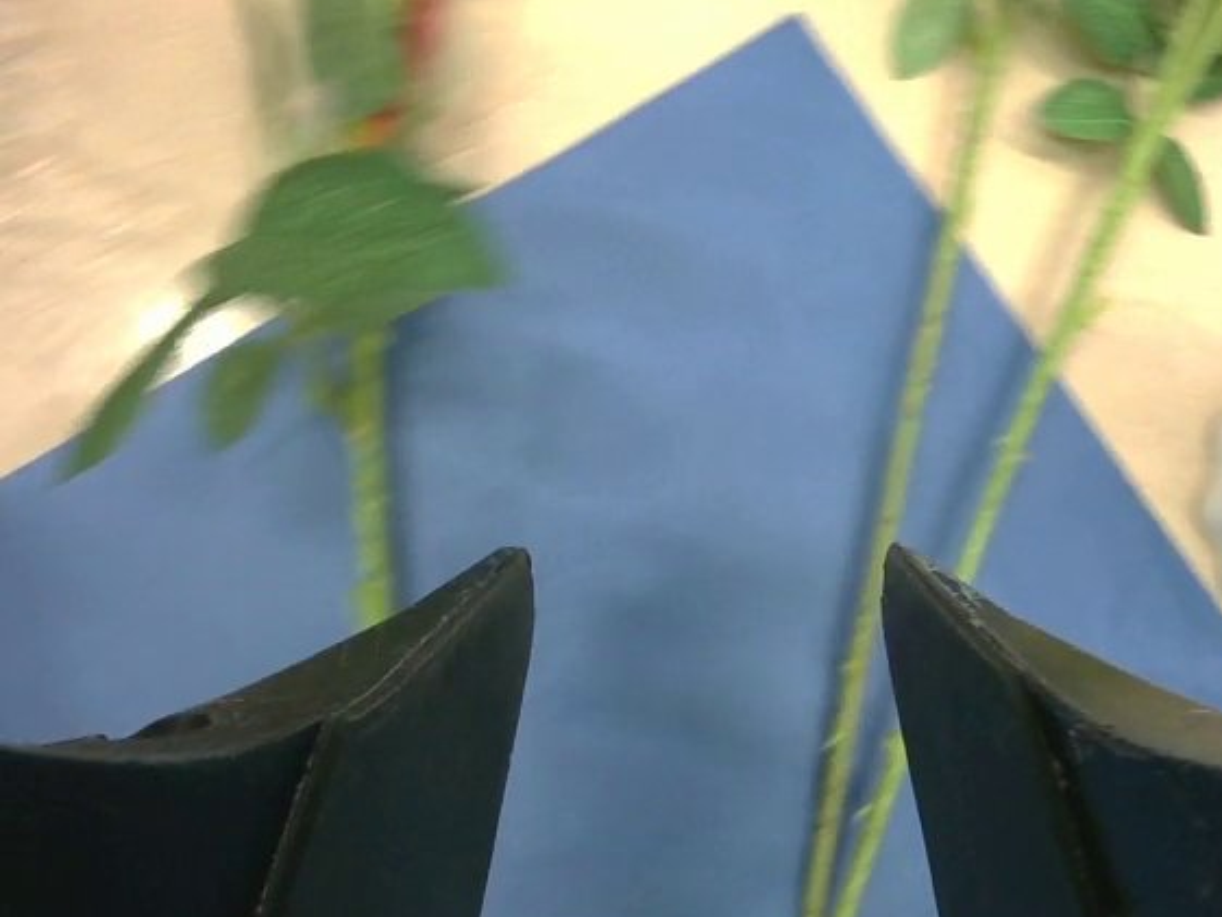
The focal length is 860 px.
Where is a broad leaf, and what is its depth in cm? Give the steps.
Location: (937, 9)
Opposite edges: (896, 19), (970, 19)
Apparent size = 970 - 896 = 74 px
Actual size ≈ 2.1 cm
Depth = focal length × actual size / apparent size = 860 × 2.1 / 74 = 24.4 cm
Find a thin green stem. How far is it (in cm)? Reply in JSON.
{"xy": [994, 38], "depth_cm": 24.2}
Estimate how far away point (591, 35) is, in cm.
22.8
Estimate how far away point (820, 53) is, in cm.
23.6
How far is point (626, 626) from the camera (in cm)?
21.5
